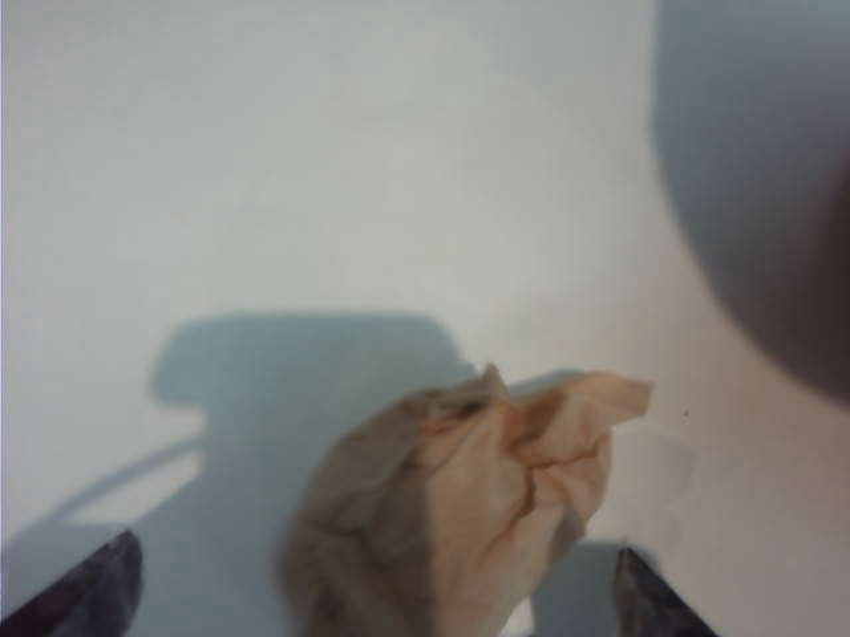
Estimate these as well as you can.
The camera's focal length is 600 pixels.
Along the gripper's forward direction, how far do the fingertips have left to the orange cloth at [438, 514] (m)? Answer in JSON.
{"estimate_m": 0.020}
